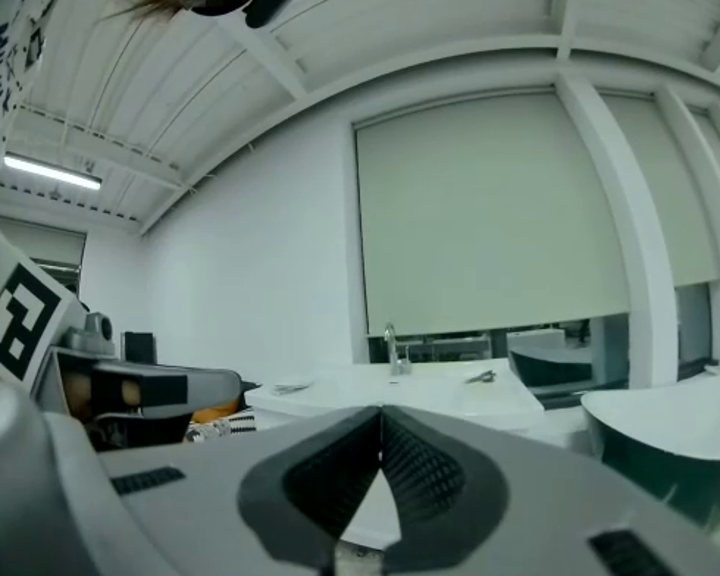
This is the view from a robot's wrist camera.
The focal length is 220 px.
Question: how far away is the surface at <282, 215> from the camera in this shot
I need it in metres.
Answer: I'd estimate 1.467 metres.

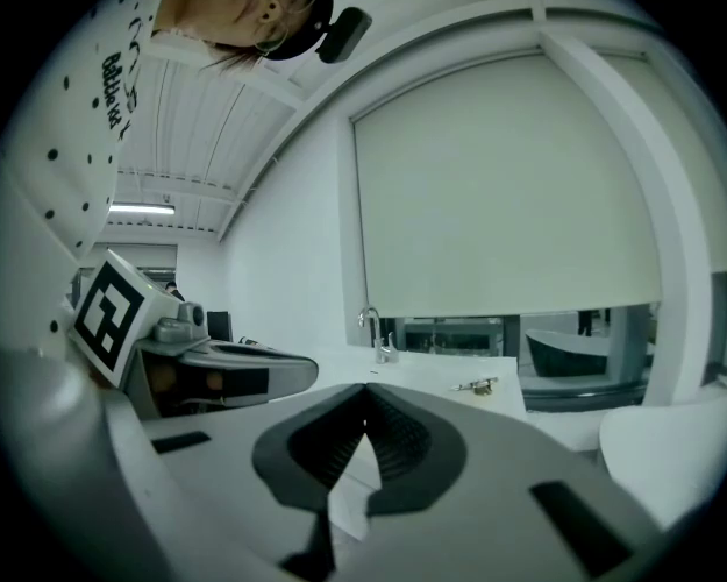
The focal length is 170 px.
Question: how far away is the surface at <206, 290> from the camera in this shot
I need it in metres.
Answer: I'd estimate 2.937 metres.

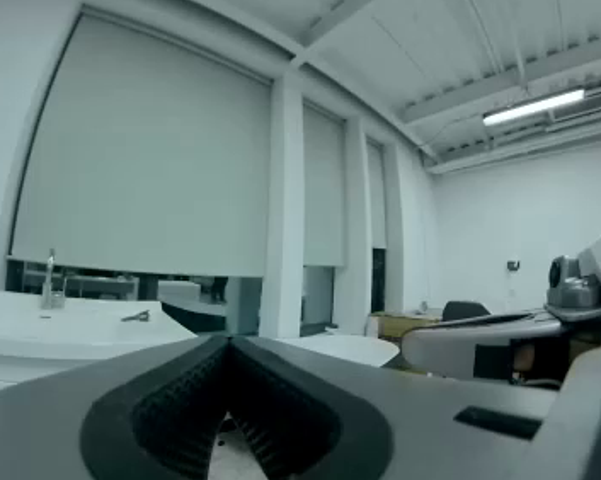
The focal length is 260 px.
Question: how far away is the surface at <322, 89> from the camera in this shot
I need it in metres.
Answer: I'd estimate 2.128 metres.

